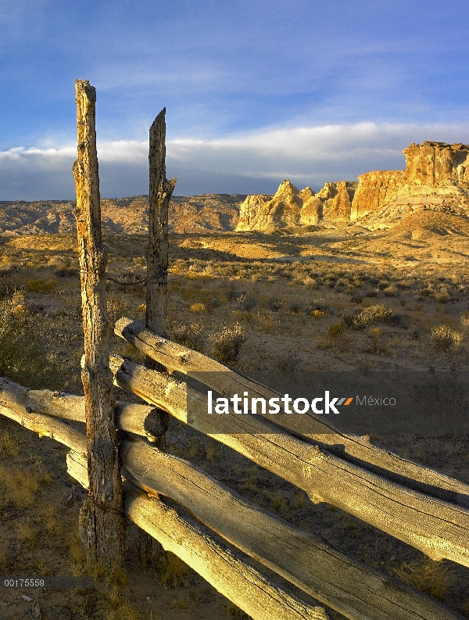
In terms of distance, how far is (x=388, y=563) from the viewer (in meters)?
4.73

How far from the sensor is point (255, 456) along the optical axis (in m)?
3.29

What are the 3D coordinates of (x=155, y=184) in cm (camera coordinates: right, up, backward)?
(-73, 114, -399)

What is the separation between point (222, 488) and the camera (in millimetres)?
3402

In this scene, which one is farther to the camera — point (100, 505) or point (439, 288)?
point (439, 288)

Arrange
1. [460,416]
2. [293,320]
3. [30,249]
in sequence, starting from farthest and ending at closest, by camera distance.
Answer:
[30,249] → [293,320] → [460,416]

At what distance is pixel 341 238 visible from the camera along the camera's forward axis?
2618 inches

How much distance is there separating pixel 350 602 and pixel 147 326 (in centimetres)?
290

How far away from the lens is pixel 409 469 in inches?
113

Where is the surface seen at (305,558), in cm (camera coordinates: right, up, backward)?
(47, -166, -291)

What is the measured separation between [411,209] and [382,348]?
238 ft

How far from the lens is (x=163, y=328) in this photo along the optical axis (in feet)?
14.4

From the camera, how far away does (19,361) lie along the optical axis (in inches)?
277

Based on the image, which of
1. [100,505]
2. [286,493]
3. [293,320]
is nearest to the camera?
[100,505]

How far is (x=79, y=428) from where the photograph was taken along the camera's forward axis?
702cm

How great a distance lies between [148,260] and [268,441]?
2082 millimetres

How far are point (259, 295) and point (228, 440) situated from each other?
1505 cm

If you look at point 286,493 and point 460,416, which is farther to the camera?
point 460,416

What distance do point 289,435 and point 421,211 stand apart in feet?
247

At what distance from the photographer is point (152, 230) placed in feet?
13.7

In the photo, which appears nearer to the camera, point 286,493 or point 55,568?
point 55,568

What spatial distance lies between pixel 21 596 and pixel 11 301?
10.7 m

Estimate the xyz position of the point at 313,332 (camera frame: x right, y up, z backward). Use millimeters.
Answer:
(2436, -703, -13531)
